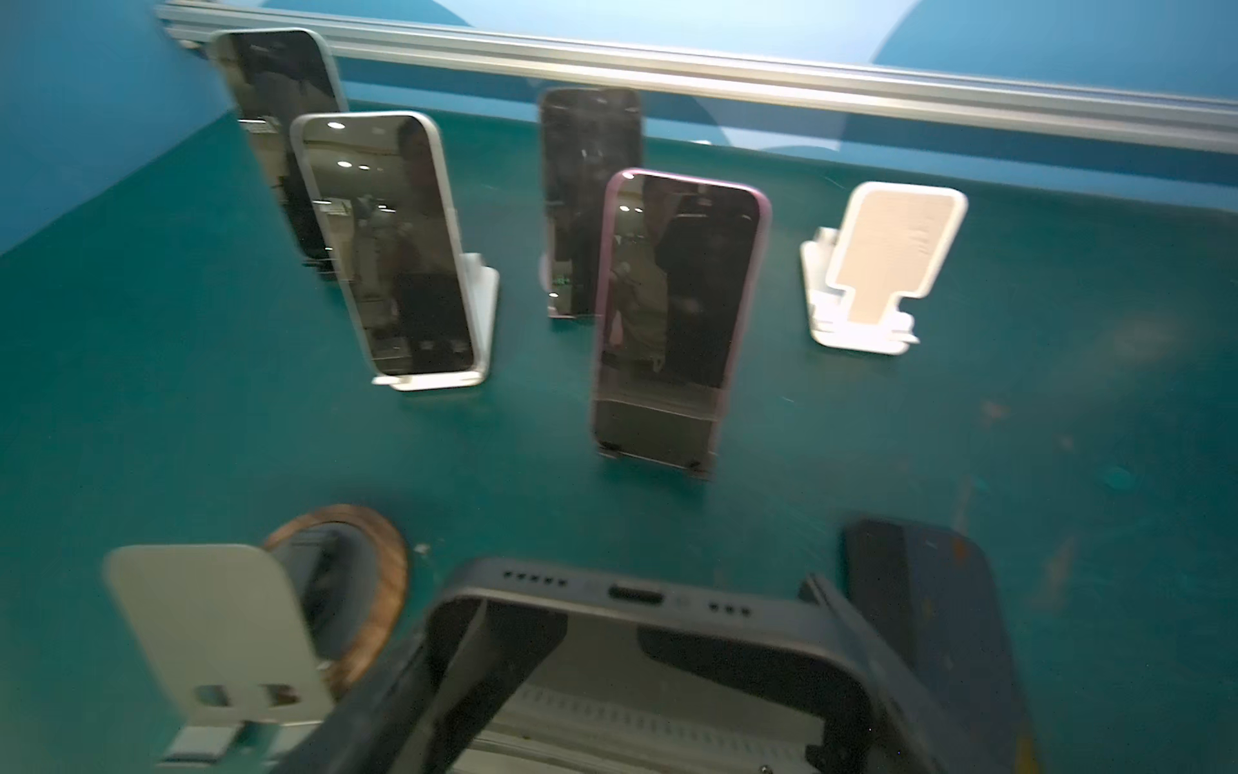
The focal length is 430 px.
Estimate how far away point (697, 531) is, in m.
0.251
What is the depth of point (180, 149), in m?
0.499
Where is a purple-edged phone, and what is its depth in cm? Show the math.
Location: (681, 227)
Endpoints: (635, 456), (694, 178)
Size in the image = √((694 − 635)² + (456 − 178)²) = 284 px
True size ≈ 14.6 cm
Distance = focal length × true size / size in the image = 430 × 14.6 / 284 = 22.1 cm
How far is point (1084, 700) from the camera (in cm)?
20.5
